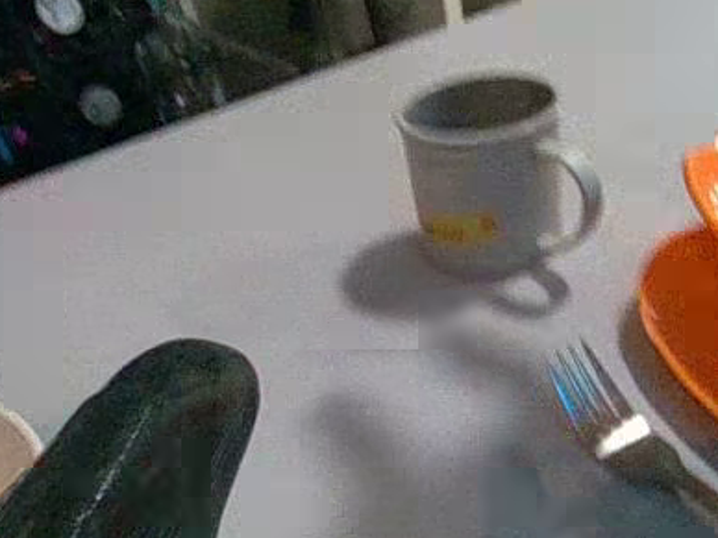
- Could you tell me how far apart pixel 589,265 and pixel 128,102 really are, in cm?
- Roughly 72.0 cm in a straight line.
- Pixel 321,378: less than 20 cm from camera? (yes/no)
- No.
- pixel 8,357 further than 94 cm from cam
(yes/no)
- No.
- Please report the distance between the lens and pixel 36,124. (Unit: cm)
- Close to 91.3 cm.
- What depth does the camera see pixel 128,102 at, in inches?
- It's about 36.7 in away.
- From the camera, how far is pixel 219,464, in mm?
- Roughly 89 mm from the viewpoint.
